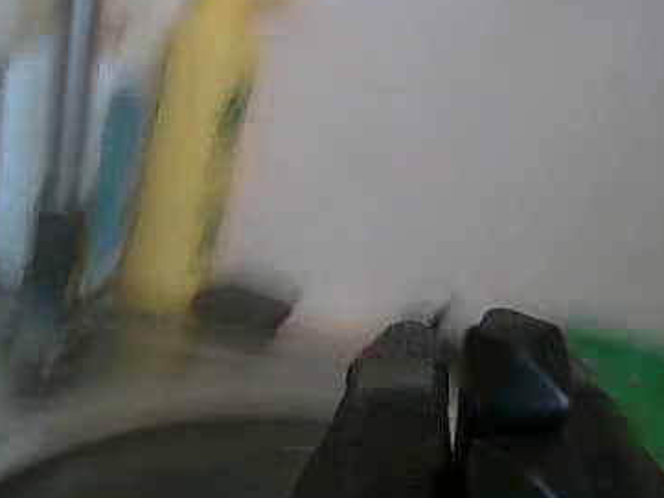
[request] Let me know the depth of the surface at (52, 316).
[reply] 356 mm
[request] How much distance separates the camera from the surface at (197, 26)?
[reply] 391 mm
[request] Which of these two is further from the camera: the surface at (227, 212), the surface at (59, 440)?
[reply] the surface at (227, 212)
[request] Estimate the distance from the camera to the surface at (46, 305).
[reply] 353 mm
